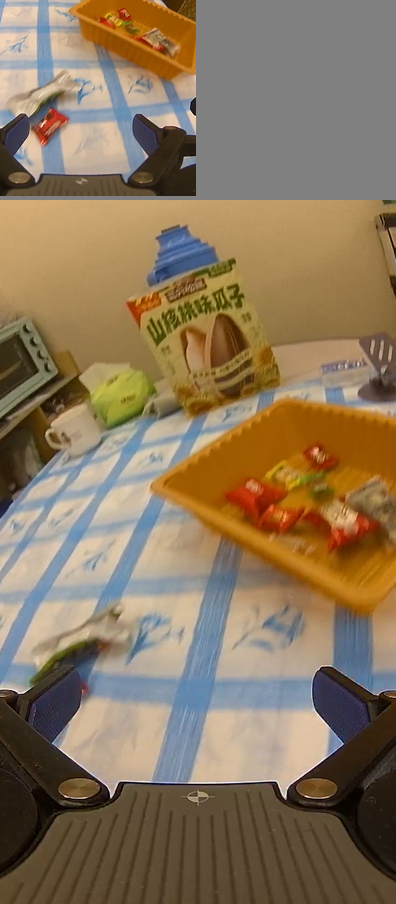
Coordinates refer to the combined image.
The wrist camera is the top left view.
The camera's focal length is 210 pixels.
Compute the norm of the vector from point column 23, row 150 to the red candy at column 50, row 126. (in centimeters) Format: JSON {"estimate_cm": 5.2}
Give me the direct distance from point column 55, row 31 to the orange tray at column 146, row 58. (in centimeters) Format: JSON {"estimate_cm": 20.6}
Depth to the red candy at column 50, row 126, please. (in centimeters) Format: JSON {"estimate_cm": 29.5}
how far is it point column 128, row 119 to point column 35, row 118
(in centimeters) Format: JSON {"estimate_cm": 15.0}
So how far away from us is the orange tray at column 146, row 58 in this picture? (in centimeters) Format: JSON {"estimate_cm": 40.0}
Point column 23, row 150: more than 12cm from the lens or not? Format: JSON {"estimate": true}
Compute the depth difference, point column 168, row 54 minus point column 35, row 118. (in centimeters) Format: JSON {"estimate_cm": 14.8}
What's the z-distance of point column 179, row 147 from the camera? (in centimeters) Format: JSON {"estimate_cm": 8.3}
